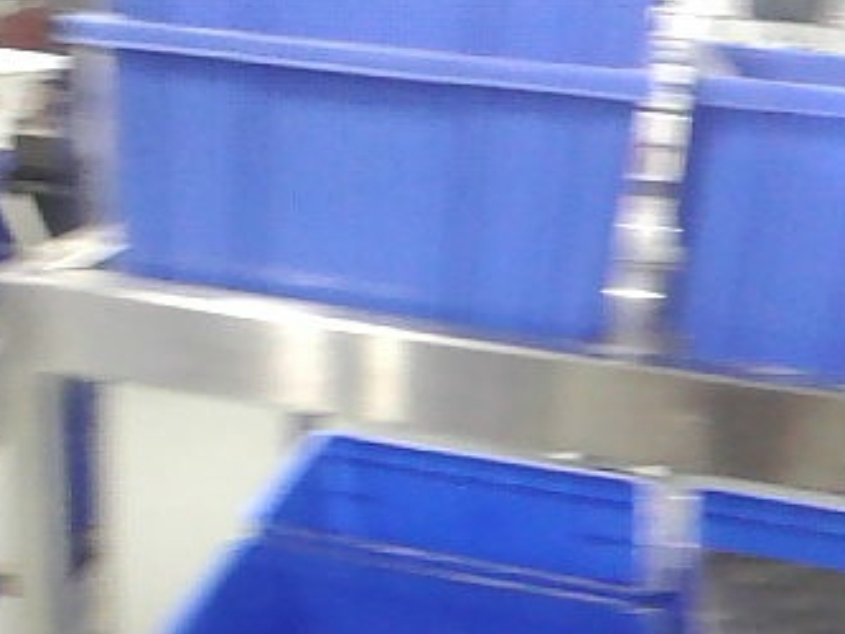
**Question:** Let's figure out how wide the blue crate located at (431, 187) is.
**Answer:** About 141 millimetres, judging by the image.

